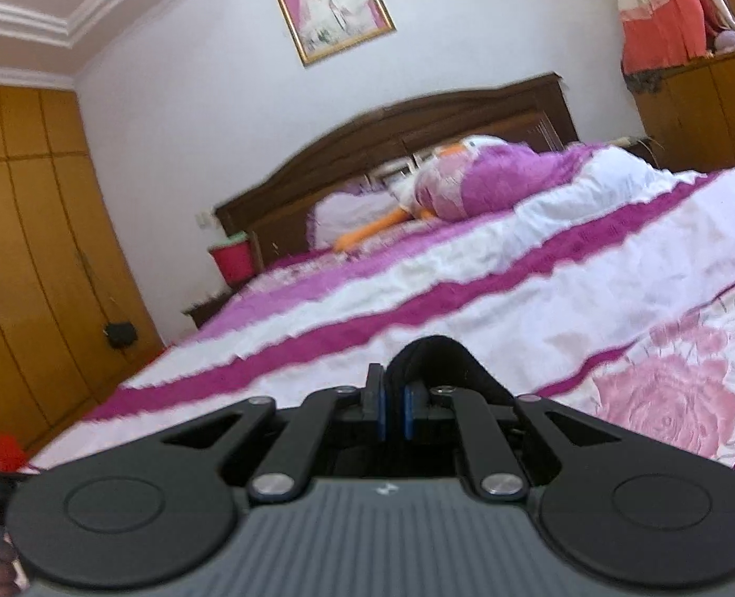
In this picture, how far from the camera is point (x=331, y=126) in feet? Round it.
7 feet.
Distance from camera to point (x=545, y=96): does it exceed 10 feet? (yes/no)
No.
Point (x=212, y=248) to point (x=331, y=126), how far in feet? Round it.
3 feet.
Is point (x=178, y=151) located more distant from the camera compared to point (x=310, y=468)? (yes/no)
Yes.
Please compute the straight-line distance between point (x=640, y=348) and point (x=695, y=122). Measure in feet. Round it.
6 feet.
